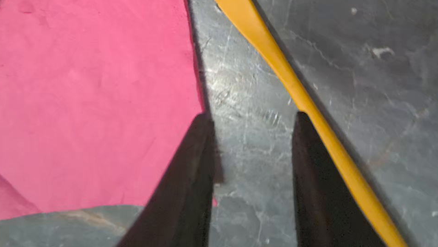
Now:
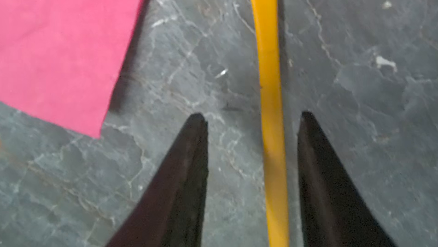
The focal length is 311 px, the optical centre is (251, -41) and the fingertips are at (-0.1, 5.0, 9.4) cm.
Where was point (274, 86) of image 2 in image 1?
[313, 109]
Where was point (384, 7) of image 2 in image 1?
[353, 13]
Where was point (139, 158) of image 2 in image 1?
[255, 214]
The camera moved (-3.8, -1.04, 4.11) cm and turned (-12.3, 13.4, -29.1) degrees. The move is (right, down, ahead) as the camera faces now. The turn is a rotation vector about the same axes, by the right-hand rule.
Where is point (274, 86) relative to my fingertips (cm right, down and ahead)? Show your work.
Same point in image 1: (313, 109)
Lens distortion: small
With the camera's turn undone = (313, 109) rotated by (12.3, -13.4, 29.1) degrees = (181, 29)
Parallax in x = 181 - 274 = -93 px
Pixels from centre = 181 - 251 = -70 px
Depth = (focal length * move right - pixels from centre * move ahead) / parallax = (311 * (-3.8) - (-70) * 4.11) / (-93) = (-1181.8 - (-287.7)) / (-93) = -894.1 / (-93) = 9.6 cm
Right of the camera: about 0.7 cm
Down from the camera: about 3.7 cm
Offset = (right, down, depth) - fingertips = (0.7, 3.7, 9.6) - (-0.1, 5.0, 9.4) = (0.8, -1.3, 0.2) cm
Between the fingers? maybe
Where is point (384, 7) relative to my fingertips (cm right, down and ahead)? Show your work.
Same point in image 1: (353, 13)
Lens distortion: small
With the camera's turn undone = (353, 13) rotated by (12.3, -13.4, 29.1) degrees = (258, -30)
Parallax in x = 258 - 384 = -126 px
Pixels from centre = 258 - 251 = 7 px
Depth = (focal length * move right - pixels from centre * move ahead) / parallax = (311 * (-3.8) - 7 * 4.11) / (-126) = (-1181.8 - 28.77) / (-126) = -1210.57 / (-126) = 9.6 cm
Right of the camera = (x - centre x) * depth / focal length = (384 - 251) * 9.6 / 311 = 4.1 cm
Down from the camera = (y - centre y) * depth / focal length = (7 - (-41)) * 9.6 / 311 = 1.5 cm
Offset = (right, down, depth) - fingertips = (4.1, 1.5, 9.6) - (-0.1, 5.0, 9.4) = (4.2, -3.5, 0.2) cm
Between the fingers? no
